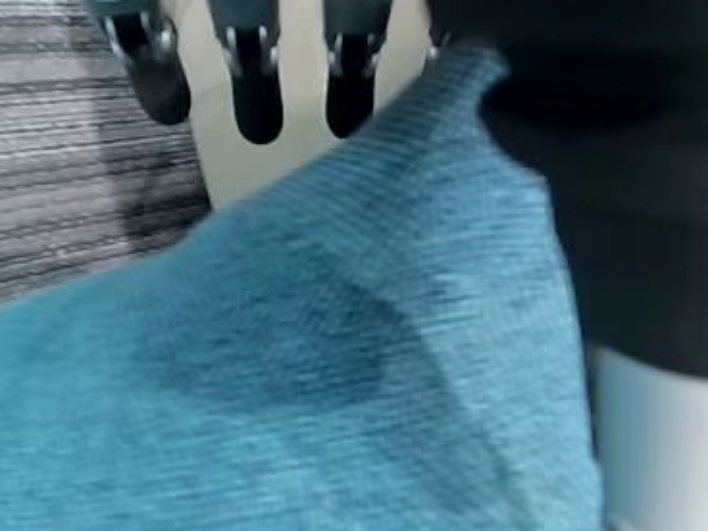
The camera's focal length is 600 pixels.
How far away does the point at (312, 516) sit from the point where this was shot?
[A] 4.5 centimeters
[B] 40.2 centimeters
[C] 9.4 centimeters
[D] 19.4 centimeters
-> [C]
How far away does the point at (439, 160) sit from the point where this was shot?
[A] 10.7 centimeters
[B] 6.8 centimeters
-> [A]
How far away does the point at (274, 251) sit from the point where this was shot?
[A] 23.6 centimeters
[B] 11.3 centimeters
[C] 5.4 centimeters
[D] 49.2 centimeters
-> [B]
